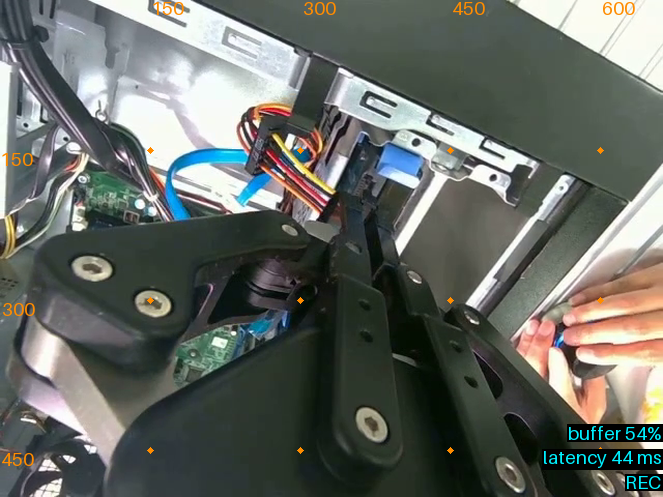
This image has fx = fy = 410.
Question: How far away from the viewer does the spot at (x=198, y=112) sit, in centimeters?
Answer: I'd estimate 29.7 cm.

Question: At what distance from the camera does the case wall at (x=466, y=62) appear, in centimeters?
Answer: Its depth is about 12.7 cm.

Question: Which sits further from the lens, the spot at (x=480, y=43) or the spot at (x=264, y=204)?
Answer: The spot at (x=264, y=204).

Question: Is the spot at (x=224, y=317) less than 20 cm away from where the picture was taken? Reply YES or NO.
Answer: YES

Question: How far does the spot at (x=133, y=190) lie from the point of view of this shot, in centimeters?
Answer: That's 30.6 cm.

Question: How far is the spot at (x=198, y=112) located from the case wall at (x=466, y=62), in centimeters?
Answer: Straight line: 22.2 cm.

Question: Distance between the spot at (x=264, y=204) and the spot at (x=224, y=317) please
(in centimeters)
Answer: ~20.8 cm

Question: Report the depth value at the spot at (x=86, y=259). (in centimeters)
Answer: Maybe 7.0 cm.

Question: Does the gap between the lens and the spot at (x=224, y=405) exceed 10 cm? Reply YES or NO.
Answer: NO

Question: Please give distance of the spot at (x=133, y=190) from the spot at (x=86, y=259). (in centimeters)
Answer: I get 26.3 cm.

